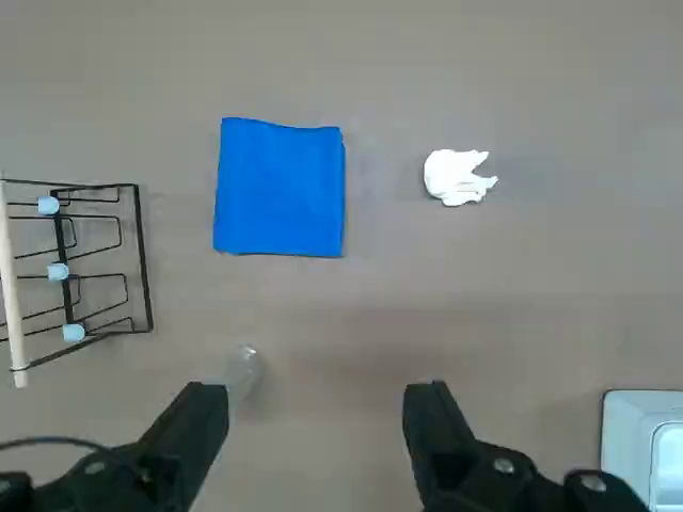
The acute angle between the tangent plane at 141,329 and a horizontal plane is 0 degrees.
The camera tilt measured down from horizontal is 85 degrees.
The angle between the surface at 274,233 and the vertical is 87 degrees.
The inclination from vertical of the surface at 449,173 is 84 degrees.
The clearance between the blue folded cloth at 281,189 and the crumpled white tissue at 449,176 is 11 cm.
